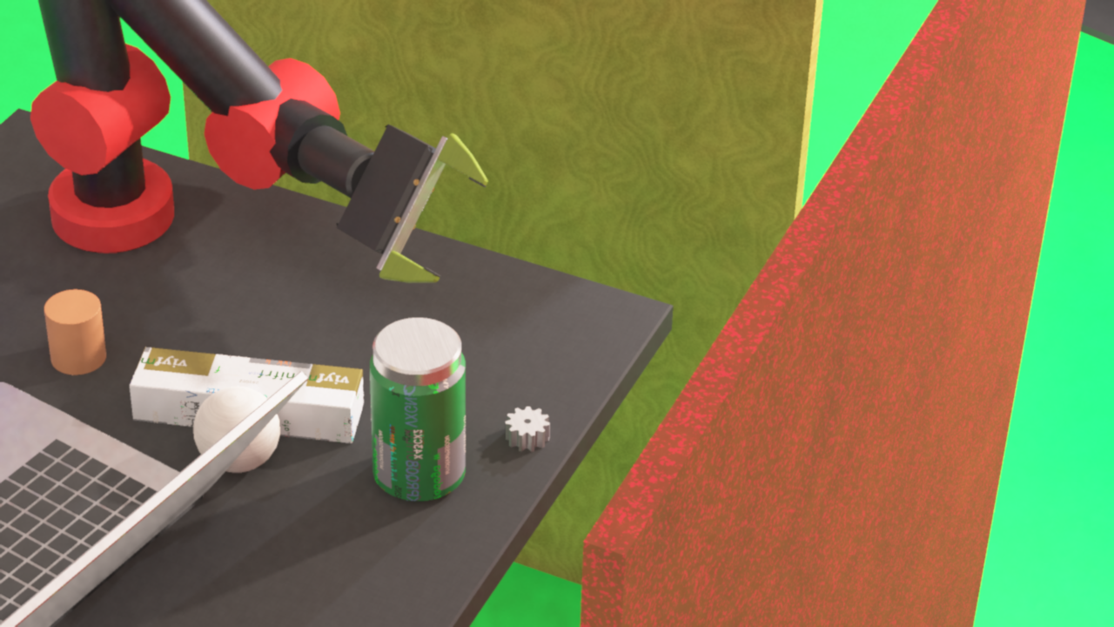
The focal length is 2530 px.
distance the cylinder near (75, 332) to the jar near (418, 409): 0.32 metres
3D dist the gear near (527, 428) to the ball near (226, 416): 0.24 metres
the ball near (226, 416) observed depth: 1.94 metres
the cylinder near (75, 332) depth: 2.04 metres
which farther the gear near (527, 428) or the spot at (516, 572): the spot at (516, 572)
